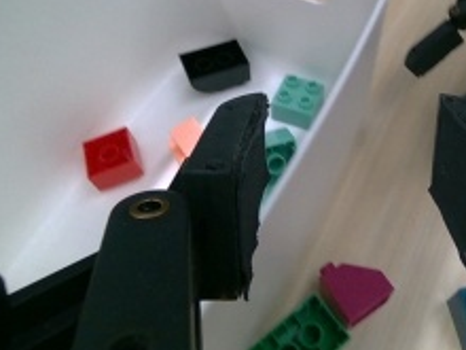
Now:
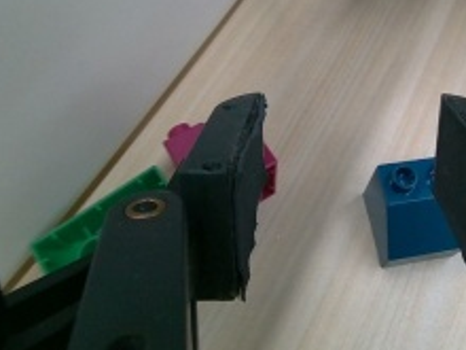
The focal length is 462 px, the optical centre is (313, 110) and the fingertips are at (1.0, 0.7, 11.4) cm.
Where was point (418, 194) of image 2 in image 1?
out of view
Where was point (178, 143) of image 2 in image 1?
[329, 278]
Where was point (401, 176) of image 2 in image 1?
out of view
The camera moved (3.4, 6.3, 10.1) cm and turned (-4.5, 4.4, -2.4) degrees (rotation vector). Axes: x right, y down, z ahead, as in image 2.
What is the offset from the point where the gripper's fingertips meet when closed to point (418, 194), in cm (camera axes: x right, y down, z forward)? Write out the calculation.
In image 1: out of view, so can't triangulate
Depth ≈ 16.7 cm
Right of the camera = (x − centre x) × depth ÷ focal length = (418 − 313) × 16.7 ÷ 462 = 3.8 cm
Down from the camera = (y − centre y) × depth ÷ focal length = (194 − 110) × 16.7 ÷ 462 = 3.0 cm
Offset = (right, down, depth) − fingertips = (3.8, 3.0, 16.7) − (1.0, 0.7, 11.4) = (2.8, 2.3, 5.3) cm
Between the fingers? no
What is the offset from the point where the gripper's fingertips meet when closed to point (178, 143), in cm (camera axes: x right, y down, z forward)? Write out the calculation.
In image 1: (329, 278)
Lens distortion: small
Without the rotation = (329, 278) rotated by (4.5, -4.4, 2.4) degrees = (287, 238)
Disparity in x = 287 − 178 = 109 px
Pixels from centre = 287 − 313 = -26 px
Depth = (focal length × move right − pixels from centre × move ahead) ÷ disparity = (462 × 3.4 − (-26) × 10.1) ÷ 109 = (1570.8 − (-262.6)) ÷ 109 = 1833.4 ÷ 109 = 16.8 cm
Right of the camera = (x − centre x) × depth ÷ focal length = (178 − 313) × 16.8 ÷ 462 = -4.9 cm
Down from the camera = (y − centre y) × depth ÷ focal length = (143 − 110) × 16.8 ÷ 462 = 1.2 cm
Offset = (right, down, depth) − fingertips = (-4.9, 1.2, 16.8) − (1.0, 0.7, 11.4) = (-5.9, 0.5, 5.4) cm
Between the fingers? no
